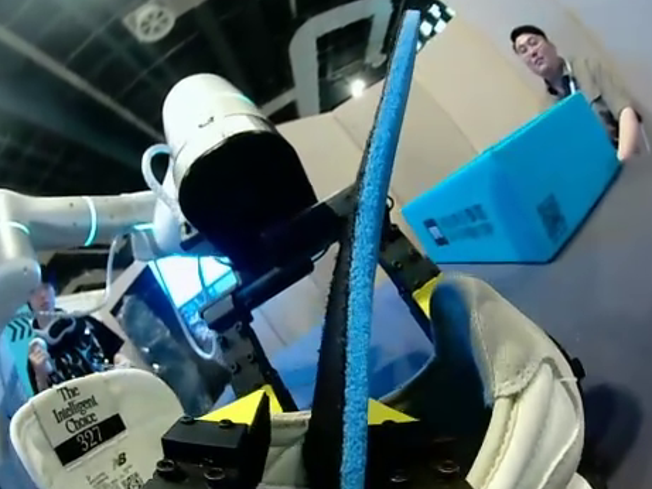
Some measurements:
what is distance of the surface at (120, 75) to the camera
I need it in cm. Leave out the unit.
258
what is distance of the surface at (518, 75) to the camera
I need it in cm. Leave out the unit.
145
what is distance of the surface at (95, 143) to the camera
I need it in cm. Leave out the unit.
307
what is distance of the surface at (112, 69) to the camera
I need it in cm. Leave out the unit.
242
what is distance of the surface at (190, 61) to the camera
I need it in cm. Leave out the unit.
313
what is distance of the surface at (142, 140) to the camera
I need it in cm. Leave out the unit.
371
